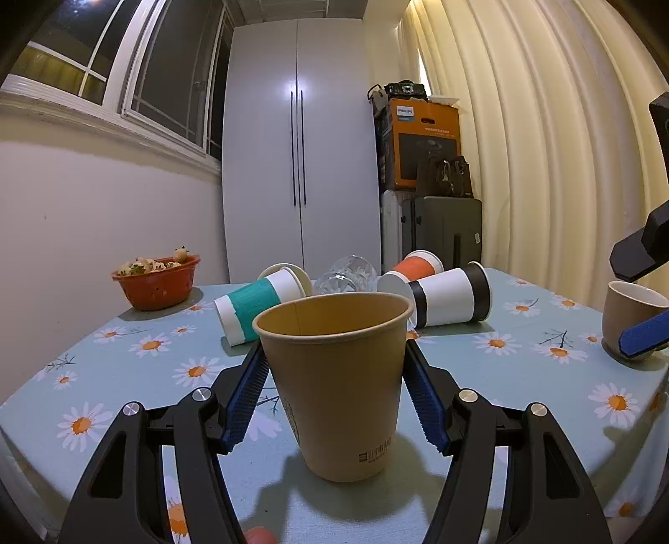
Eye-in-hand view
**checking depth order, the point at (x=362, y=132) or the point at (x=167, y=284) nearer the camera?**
The point at (x=167, y=284).

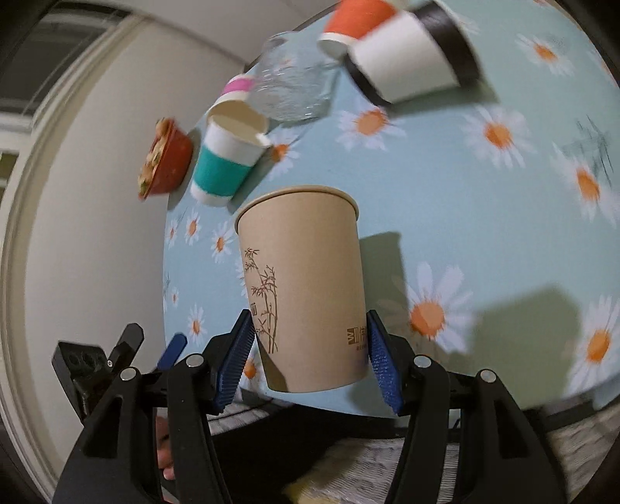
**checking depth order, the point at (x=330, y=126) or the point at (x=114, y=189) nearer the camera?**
The point at (x=330, y=126).

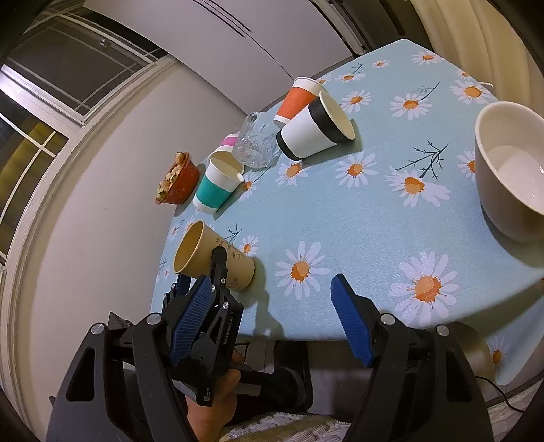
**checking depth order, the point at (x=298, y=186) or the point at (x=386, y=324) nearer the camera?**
The point at (x=386, y=324).

